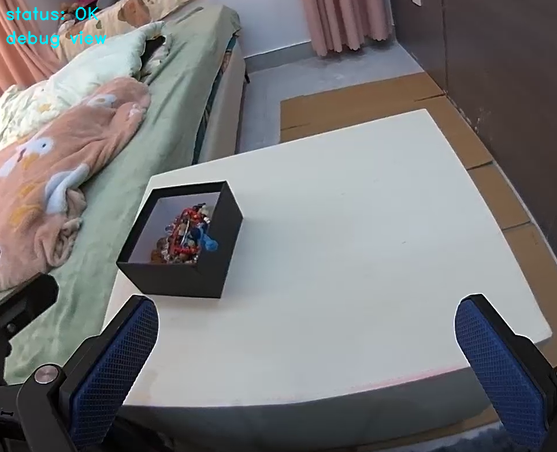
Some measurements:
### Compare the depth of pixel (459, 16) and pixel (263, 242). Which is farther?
pixel (459, 16)

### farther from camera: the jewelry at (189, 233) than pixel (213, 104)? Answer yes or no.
no

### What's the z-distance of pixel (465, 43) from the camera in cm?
90.4 centimetres

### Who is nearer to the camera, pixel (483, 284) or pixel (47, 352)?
pixel (483, 284)

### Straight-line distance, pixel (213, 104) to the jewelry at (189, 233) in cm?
84.1 centimetres

